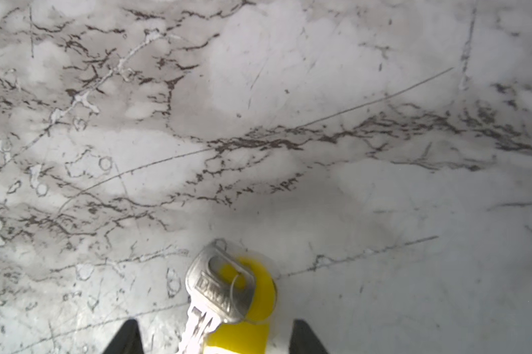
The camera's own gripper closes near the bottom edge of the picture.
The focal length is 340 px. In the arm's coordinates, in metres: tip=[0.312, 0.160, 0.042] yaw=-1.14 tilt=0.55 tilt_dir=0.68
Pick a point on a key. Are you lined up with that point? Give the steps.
Key: pixel (220, 297)
Spot straight below the gripper: (225, 302)
Error right in the picture ≈ -0.003 m
Error up in the picture ≈ 0.001 m
Picture right, in the arm's axes = (cos(yaw), sin(yaw)) = (cos(-1.14), sin(-1.14)) = (0.418, -0.909)
Picture up, in the arm's axes = (-sin(yaw), cos(yaw)) = (0.909, 0.418)
Move = error right * picture right + error up * picture up = -0.003 * (0.418, -0.909) + 0.001 * (0.909, 0.418) = (0.000, 0.003) m
Goal = tip + move = (0.312, 0.160) + (0.000, 0.003) = (0.312, 0.163) m
Distance to move = sqrt(0.000^2 + 0.003^2) = 0.003 m
Lined up (within 0.02 m)? 0.003 < 0.02, so yes
